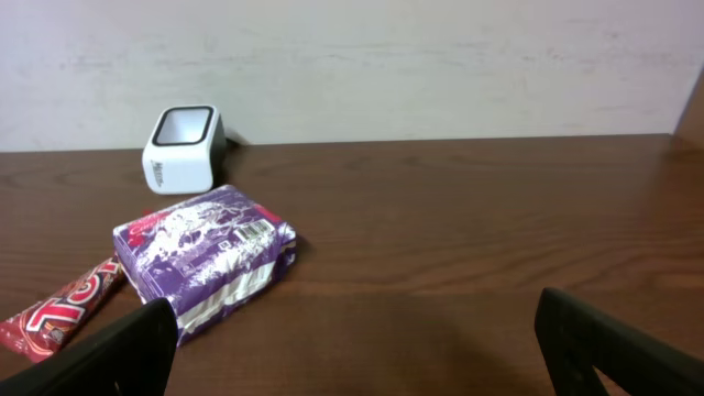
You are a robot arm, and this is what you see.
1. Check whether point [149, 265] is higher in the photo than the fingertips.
Yes.
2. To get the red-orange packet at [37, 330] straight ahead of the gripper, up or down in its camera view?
Down.
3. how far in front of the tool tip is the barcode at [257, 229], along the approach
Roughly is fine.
196 mm.
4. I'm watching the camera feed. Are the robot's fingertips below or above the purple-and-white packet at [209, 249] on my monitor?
Below.
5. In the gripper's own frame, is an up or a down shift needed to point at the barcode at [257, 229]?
Down.
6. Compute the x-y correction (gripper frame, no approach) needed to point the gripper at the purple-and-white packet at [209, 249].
Left 112 mm, down 84 mm.
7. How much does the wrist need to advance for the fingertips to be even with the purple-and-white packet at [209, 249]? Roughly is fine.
167 mm.
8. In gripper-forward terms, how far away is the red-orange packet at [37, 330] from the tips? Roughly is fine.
128 mm.
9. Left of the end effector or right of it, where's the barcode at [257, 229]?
Left.
